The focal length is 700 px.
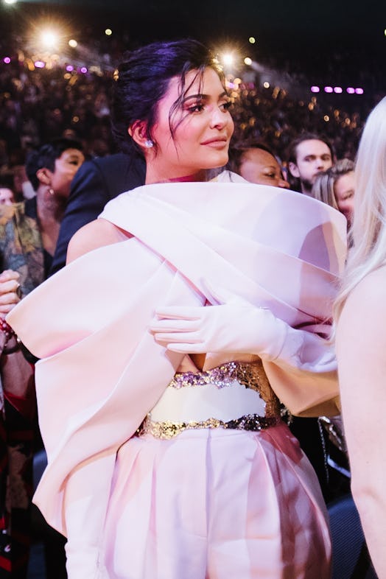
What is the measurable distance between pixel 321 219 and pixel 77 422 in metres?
0.64

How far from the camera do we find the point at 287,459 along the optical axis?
136 cm

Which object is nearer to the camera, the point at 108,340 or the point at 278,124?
the point at 108,340

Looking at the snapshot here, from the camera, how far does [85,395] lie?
138 cm

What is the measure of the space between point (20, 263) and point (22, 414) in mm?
860

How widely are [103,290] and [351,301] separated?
0.56 m

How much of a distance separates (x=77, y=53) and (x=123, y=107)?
137 centimetres

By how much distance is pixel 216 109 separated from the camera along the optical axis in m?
1.49

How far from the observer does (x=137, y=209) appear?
56.1 inches

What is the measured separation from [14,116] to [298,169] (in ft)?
4.84

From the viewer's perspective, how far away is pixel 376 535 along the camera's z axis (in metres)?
0.92

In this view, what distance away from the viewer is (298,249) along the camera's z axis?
1.42 m

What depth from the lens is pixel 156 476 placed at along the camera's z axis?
1309mm

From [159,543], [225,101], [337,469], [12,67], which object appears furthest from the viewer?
[12,67]

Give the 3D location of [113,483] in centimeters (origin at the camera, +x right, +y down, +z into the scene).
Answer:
(-15, 38, 136)

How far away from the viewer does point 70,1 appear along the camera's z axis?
2.62m

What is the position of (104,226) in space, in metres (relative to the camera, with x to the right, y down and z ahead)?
(-0.18, -0.13, 1.45)

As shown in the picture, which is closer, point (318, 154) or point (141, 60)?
point (141, 60)

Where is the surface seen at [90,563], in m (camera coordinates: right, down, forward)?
(-0.18, 0.49, 1.25)

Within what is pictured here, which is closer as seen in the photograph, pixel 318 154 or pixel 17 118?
pixel 318 154

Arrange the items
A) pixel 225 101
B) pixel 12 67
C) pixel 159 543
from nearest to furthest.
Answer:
pixel 159 543
pixel 225 101
pixel 12 67

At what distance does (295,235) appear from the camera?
142cm

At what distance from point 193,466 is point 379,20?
1.72 metres
